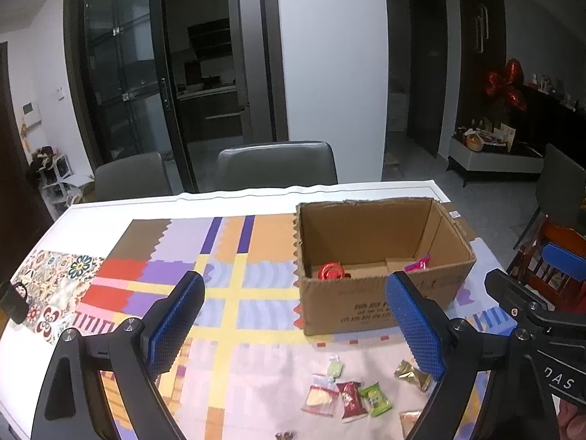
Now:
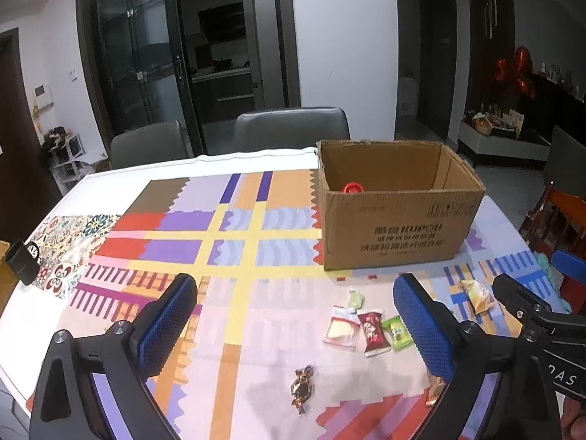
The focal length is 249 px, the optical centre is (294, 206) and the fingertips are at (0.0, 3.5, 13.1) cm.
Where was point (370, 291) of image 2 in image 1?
[351, 357]
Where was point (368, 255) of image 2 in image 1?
[348, 324]
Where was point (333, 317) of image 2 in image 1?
[312, 386]
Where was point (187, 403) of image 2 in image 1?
out of view
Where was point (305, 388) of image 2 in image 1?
out of view
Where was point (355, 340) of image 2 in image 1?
[333, 407]
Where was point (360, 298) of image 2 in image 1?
[340, 366]
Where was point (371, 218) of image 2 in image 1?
[350, 299]
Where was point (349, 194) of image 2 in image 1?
[326, 280]
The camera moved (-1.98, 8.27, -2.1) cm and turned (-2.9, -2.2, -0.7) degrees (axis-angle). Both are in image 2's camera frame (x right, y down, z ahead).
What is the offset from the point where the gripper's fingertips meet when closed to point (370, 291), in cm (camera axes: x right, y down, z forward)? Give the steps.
Same point in image 1: (351, 357)
Lens distortion: too large to triangulate
Depth by eye ≈ 33.9 cm
Right of the camera ≈ 11.2 cm
Down from the camera ≈ 12.6 cm
Offset = (right, down, depth) - fingertips = (11.2, 12.6, 33.9) - (0.0, 3.5, 13.1) = (11.2, 9.1, 20.8) cm
Would the fingertips close on that exact spot? no
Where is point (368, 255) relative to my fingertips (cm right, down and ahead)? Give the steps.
Same point in image 1: (348, 324)
Lens distortion: too large to triangulate
Depth by eye ≈ 34.9 cm
Right of the camera ≈ 10.8 cm
Down from the camera ≈ 7.3 cm
Offset = (right, down, depth) - fingertips = (10.8, 7.3, 34.9) - (0.0, 3.5, 13.1) = (10.8, 3.8, 21.8) cm
Would the fingertips close on that exact spot? no
